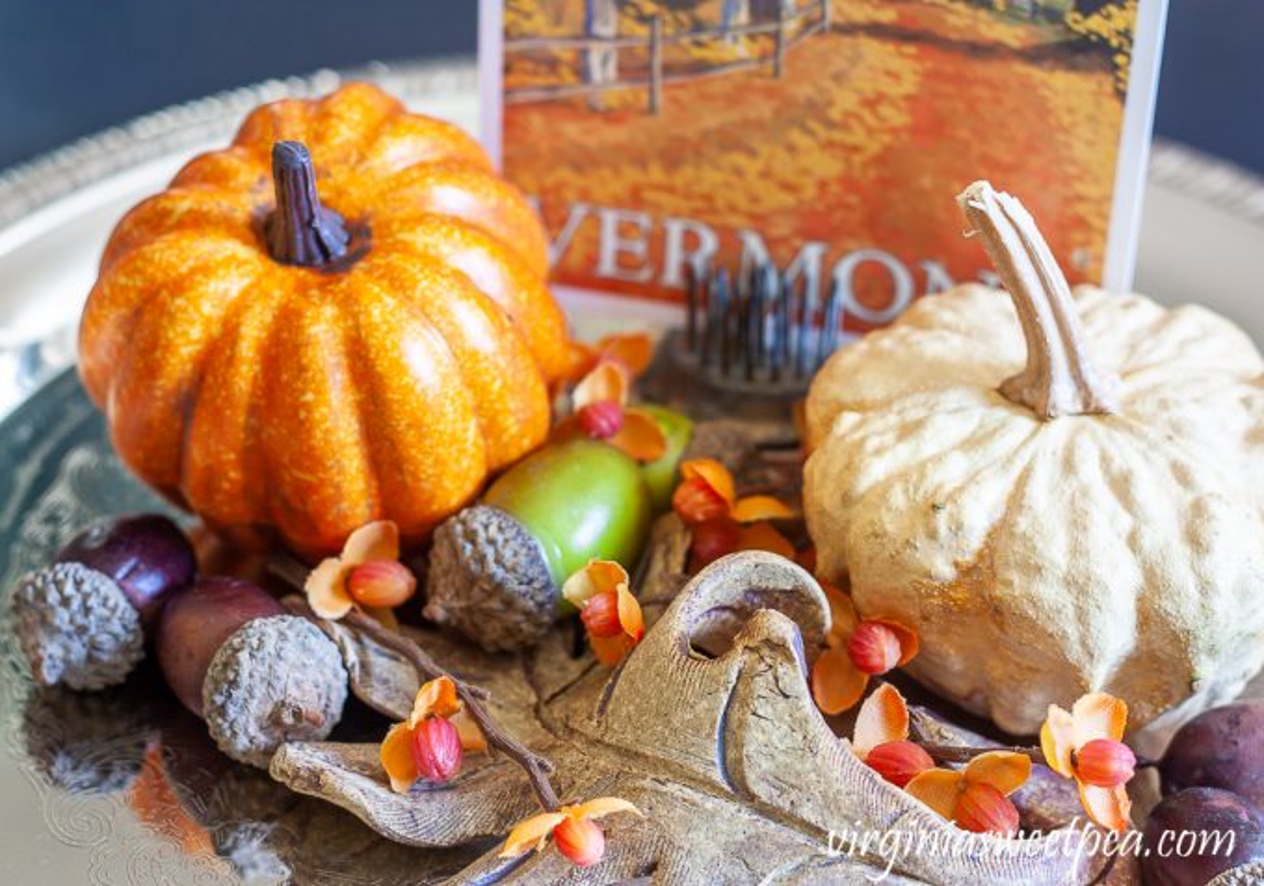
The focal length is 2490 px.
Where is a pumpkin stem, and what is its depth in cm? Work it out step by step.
Location: (1040, 312)
Opposite edges: (986, 182), (1080, 415)
Span in the image = sqrt((1080 - 986)^2 + (415 - 182)^2) = 251 px
Physical span: about 3.4 cm
Distance = focal length * physical span / span in the image = 2490 * 3.4 / 251 = 33.7 cm
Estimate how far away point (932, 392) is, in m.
0.35
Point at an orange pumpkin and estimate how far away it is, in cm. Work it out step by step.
Location: (326, 325)
Opposite edges: (99, 403), (545, 244)
Span in the image = sqrt((545 - 99)^2 + (403 - 244)^2) = 473 px
Physical span: about 6.8 cm
Distance = focal length * physical span / span in the image = 2490 * 6.8 / 473 = 35.8 cm
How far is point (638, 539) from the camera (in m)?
0.36
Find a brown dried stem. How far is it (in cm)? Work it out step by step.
Location: (434, 673)
Opposite edges: (274, 558), (560, 803)
Span in the image = sqrt((560 - 274)^2 + (803 - 558)^2) = 377 px
Physical span: about 5.0 cm
Distance = focal length * physical span / span in the image = 2490 * 5.0 / 377 = 33.0 cm
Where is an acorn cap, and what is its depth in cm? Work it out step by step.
Location: (274, 688)
Opposite edges: (216, 742), (328, 638)
Span in the image = sqrt((328 - 216)^2 + (742 - 638)^2) = 153 px
Physical span: about 2.0 cm
Distance = focal length * physical span / span in the image = 2490 * 2.0 / 153 = 32.5 cm
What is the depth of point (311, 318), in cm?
34.6
